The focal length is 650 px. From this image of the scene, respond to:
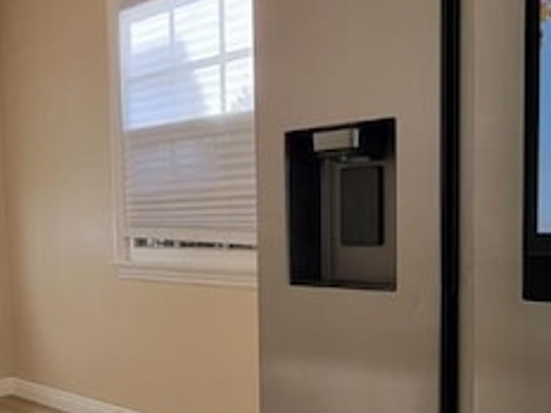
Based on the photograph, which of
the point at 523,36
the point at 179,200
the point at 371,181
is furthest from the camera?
the point at 179,200

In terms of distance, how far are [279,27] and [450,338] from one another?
734 millimetres

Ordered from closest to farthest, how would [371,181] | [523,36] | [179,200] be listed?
[523,36]
[371,181]
[179,200]

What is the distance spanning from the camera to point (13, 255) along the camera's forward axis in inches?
148

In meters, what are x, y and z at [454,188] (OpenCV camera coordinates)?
(0.31, -0.03, 1.22)

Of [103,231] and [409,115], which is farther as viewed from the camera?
[103,231]

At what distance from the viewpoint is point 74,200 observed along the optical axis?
3415mm

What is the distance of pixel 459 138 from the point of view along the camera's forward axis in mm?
1217

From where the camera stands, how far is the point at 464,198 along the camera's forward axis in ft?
3.98

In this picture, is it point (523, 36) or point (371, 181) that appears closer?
point (523, 36)

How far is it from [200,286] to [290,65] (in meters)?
1.63

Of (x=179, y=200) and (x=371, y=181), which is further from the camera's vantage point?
(x=179, y=200)

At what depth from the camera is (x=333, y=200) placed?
1459mm

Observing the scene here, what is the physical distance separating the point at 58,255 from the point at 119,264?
0.54 m

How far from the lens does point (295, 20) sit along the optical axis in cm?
142

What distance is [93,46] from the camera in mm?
3287

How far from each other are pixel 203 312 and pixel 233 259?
0.96 ft

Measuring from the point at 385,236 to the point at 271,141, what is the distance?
0.32 m

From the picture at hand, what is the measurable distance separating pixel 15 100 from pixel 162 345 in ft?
5.75

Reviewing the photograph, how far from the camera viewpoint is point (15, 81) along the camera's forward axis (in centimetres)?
366

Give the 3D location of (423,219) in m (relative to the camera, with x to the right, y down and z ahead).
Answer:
(0.26, 0.03, 1.24)

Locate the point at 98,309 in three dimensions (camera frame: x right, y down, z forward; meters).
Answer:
(-0.95, 0.55, 3.29)

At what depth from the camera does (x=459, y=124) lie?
1217mm
